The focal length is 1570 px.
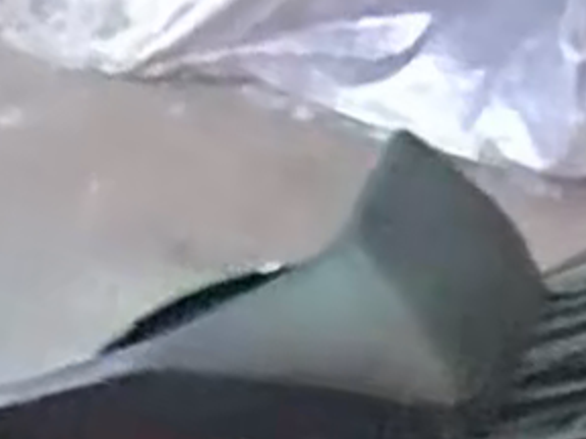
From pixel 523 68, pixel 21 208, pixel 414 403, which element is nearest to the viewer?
pixel 414 403

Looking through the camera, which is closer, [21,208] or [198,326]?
[198,326]

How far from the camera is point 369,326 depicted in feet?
2.21

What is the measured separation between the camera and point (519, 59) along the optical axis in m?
1.32

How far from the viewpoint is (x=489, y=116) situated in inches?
54.15

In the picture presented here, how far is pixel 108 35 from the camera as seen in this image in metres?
1.50

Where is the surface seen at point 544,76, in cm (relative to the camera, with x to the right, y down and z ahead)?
(21.1, -12.1, 130.9)

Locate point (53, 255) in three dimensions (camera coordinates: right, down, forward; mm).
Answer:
(-212, 32, 1420)

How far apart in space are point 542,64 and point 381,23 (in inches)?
7.01

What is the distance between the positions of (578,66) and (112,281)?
43.6cm

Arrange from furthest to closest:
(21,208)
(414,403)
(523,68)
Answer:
(21,208)
(523,68)
(414,403)

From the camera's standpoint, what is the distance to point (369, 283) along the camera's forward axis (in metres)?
0.68

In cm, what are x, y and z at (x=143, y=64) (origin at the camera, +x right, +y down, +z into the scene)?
(-13.8, -14.4, 147.5)

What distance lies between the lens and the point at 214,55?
1.44 metres

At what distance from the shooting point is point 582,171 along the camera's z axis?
1382 millimetres

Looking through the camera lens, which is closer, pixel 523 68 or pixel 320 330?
pixel 320 330

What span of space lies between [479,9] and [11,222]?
469 millimetres

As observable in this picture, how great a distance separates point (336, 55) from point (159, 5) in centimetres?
22.8

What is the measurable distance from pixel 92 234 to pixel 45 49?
0.692 feet

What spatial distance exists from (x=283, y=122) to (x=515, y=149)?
0.21 metres

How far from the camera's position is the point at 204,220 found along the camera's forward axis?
1.40m

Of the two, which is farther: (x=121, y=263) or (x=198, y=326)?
(x=121, y=263)

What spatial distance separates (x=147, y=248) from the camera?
1400mm
